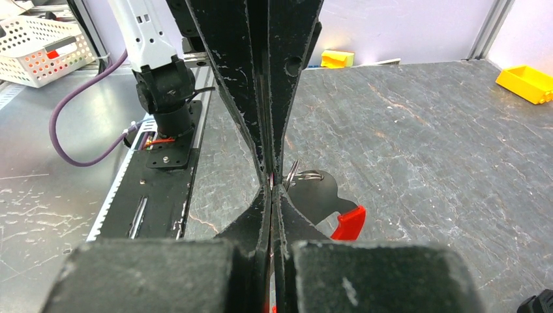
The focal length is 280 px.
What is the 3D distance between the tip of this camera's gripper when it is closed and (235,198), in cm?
29.1

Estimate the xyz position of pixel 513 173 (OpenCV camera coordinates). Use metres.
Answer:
(0.383, 0.025, 0.448)

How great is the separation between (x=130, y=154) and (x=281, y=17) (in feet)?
1.574

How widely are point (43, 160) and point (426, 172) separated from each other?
662mm

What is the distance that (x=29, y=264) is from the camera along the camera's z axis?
361 mm

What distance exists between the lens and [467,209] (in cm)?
40.2

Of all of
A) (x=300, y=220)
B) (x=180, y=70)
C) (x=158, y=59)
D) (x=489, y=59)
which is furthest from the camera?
(x=489, y=59)

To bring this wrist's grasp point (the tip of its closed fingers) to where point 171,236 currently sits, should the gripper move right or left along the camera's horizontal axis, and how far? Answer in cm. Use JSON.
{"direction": "left", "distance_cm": 14.1}

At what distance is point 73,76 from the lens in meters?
0.727

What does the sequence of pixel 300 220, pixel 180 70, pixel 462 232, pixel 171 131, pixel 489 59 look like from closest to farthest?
pixel 300 220, pixel 462 232, pixel 180 70, pixel 171 131, pixel 489 59

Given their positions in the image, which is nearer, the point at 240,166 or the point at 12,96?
the point at 240,166

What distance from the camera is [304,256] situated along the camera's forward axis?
34 millimetres

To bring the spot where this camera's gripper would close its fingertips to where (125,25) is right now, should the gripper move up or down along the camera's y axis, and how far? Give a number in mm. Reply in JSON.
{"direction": "up", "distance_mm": 198}

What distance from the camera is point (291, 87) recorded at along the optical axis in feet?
0.431

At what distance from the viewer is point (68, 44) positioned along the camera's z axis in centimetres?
71.7

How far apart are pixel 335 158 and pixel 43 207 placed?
46.7 cm

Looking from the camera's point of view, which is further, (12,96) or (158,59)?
(12,96)

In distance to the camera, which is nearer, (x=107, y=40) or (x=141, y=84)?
(x=141, y=84)

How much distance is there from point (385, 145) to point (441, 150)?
9.3 cm

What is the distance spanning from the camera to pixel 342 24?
0.722 metres

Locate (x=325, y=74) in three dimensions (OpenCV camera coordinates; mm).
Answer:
(124, -203, 692)

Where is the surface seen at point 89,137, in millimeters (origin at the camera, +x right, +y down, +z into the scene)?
(-365, -39, 549)

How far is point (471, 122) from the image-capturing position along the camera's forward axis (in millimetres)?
543

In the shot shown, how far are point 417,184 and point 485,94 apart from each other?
0.343m

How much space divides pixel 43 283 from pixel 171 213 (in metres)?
0.166

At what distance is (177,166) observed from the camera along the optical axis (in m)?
0.472

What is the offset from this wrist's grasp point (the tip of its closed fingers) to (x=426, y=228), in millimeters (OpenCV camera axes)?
(208, 80, 233)
